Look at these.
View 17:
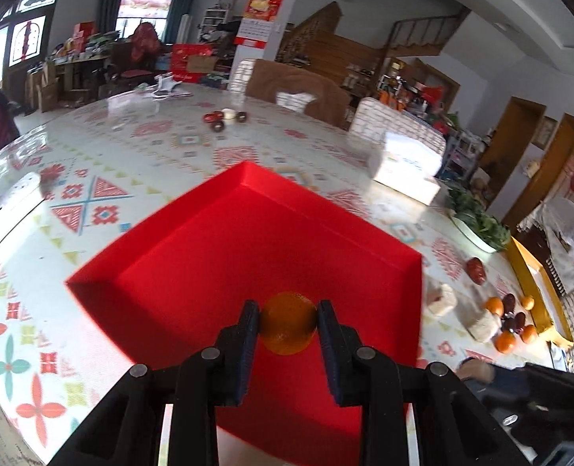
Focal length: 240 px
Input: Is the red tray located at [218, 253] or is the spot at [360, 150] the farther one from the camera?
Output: spot at [360, 150]
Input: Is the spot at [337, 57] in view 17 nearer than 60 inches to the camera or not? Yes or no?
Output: No
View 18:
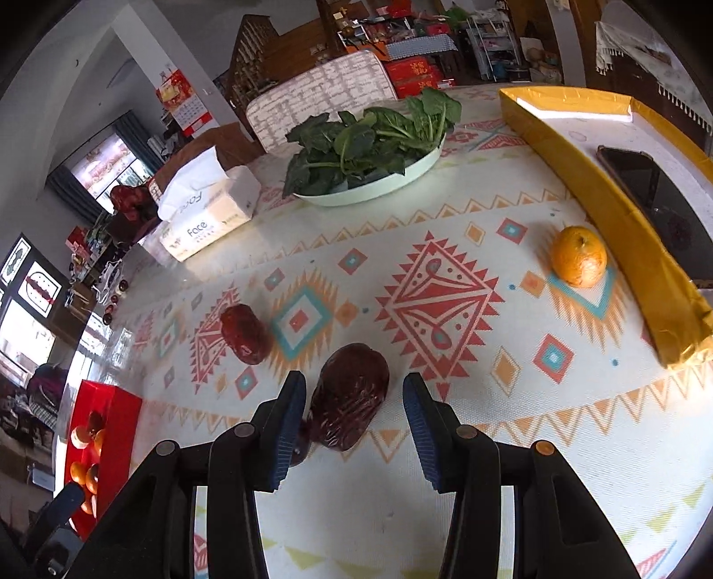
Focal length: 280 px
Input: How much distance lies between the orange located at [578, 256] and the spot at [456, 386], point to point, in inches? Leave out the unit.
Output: 3.5
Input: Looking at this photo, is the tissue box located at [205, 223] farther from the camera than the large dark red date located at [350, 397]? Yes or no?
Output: Yes
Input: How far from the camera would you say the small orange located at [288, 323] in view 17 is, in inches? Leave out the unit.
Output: 4.2
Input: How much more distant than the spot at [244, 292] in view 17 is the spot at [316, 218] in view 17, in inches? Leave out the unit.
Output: 3.6
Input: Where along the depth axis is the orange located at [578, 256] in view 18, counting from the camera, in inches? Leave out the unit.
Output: 3.8
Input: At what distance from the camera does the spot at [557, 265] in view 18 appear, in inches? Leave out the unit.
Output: 4.4
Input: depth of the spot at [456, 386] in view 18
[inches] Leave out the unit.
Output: 4.7
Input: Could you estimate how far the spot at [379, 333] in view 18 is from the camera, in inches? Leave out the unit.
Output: 6.0
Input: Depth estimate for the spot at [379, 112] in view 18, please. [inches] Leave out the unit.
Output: 7.8
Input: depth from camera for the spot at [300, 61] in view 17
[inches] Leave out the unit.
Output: 120.7
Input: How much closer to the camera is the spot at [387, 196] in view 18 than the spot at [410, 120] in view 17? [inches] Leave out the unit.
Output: 23.0
